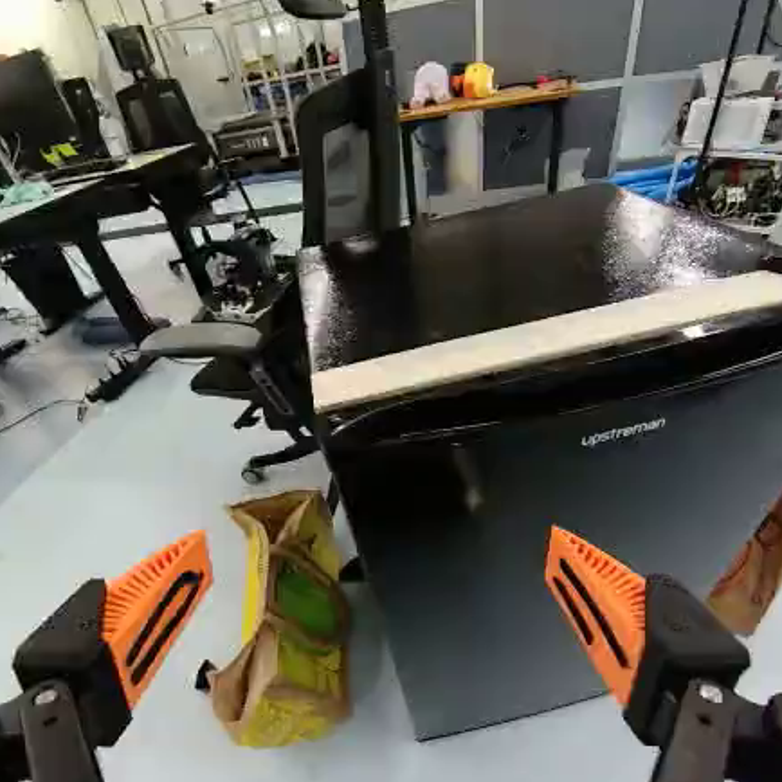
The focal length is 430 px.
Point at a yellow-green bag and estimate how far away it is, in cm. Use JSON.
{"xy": [281, 694], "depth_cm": 76.6}
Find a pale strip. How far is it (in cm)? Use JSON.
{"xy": [426, 366], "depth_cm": 33.5}
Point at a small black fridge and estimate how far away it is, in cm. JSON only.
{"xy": [651, 442], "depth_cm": 35.4}
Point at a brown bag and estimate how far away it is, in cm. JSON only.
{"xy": [743, 595], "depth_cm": 84.5}
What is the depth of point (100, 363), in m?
2.26
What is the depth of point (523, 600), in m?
0.50
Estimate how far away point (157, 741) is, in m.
0.89
